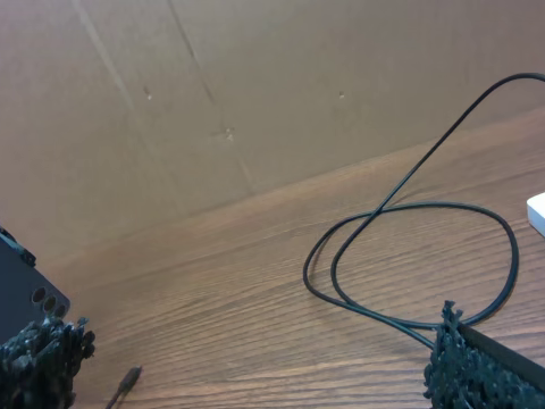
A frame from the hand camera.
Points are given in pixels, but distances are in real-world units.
Euclidean the spot at (239, 80)–the spot at (526, 66): 417 millimetres.
distance the spot at (0, 315) to the spot at (343, 290): 287 millimetres.
range to the spot at (219, 28): 547 millimetres.
range the spot at (439, 234) to the spot at (265, 290): 195 millimetres.
viewer distance to the spot at (526, 66): 533 millimetres.
the spot at (0, 315) depth (from camera): 248 millimetres.
